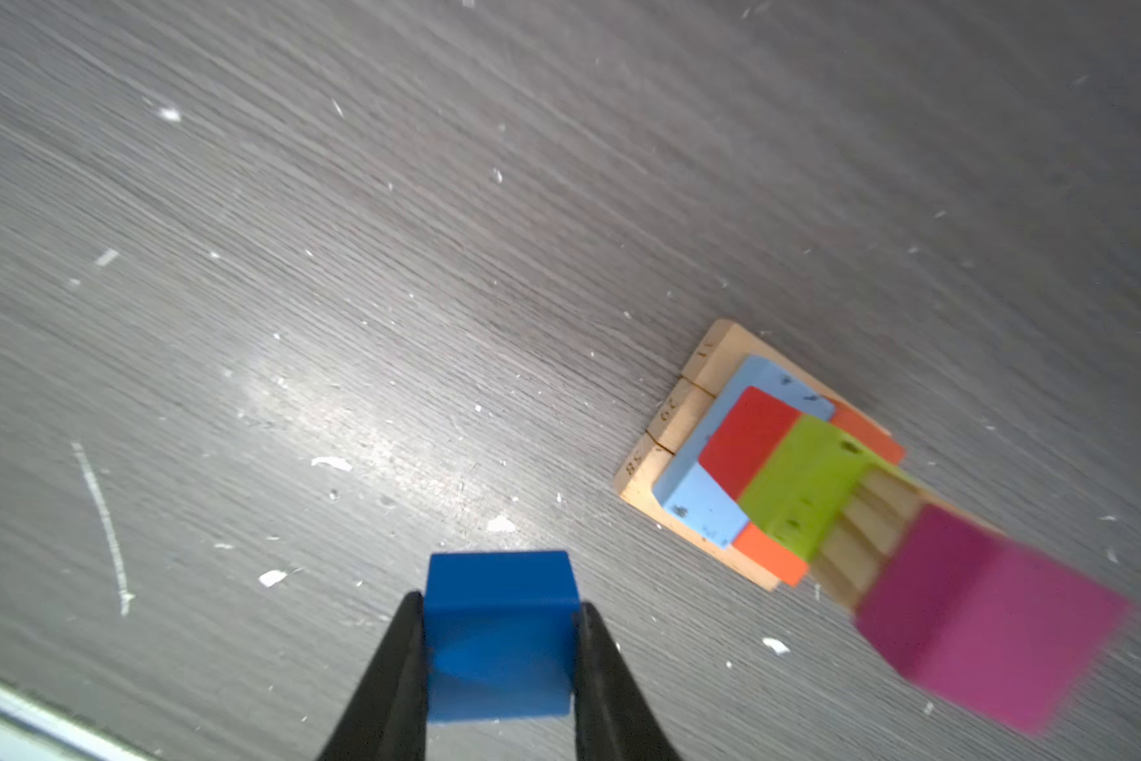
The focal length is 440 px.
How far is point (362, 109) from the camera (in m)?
0.156
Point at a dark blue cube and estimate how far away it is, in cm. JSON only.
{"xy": [499, 601], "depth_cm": 8.4}
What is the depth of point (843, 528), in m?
0.101
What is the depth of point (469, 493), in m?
0.184
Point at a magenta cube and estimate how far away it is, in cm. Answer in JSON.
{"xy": [989, 625], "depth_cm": 7.7}
